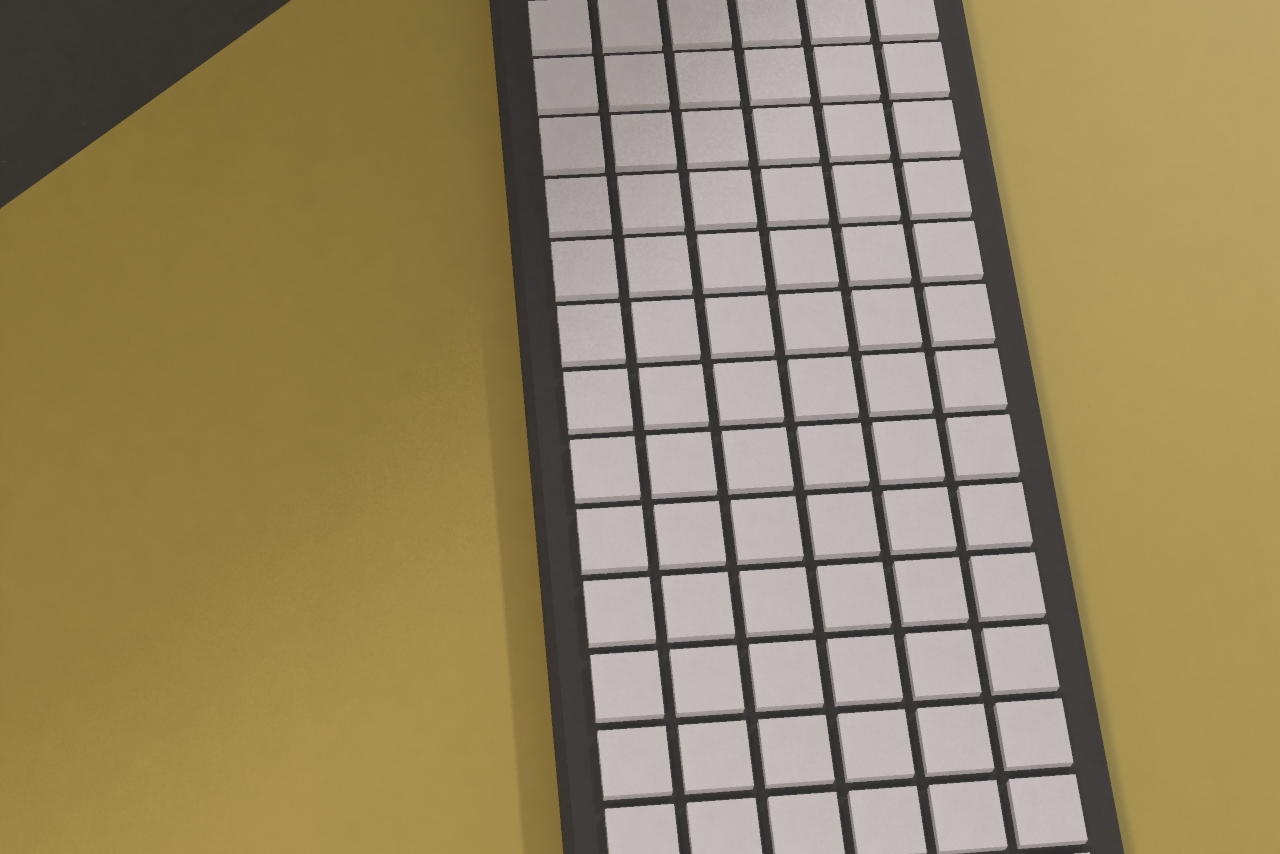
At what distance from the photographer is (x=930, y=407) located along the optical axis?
62.7cm

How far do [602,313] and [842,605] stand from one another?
3.85 inches

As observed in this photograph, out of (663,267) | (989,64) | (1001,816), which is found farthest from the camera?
(989,64)

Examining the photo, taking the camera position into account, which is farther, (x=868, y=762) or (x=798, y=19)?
(x=798, y=19)

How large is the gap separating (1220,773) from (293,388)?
25.0cm

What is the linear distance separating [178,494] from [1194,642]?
0.256 meters

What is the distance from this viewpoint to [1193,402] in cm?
65.2

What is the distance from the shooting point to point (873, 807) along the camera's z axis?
0.578 metres

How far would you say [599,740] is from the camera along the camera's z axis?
58.1cm

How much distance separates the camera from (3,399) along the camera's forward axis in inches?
24.79

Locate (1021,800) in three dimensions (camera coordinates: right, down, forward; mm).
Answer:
(89, 87, 582)

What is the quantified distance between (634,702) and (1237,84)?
25.9cm

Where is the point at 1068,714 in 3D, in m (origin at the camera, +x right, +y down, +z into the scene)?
(0.102, 0.069, 0.595)

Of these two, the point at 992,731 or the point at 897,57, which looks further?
the point at 897,57

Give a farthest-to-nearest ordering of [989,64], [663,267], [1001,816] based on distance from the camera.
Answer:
1. [989,64]
2. [663,267]
3. [1001,816]

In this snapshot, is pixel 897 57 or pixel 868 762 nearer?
pixel 868 762

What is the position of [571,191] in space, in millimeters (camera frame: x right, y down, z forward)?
(-18, -61, 649)

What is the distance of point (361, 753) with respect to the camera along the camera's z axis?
594 mm

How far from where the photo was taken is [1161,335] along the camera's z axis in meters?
0.661

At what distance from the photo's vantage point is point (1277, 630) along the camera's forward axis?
2.048ft

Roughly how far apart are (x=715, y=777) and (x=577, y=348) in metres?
0.117

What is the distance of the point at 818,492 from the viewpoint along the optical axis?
0.618m

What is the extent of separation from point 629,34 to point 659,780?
21.0 centimetres
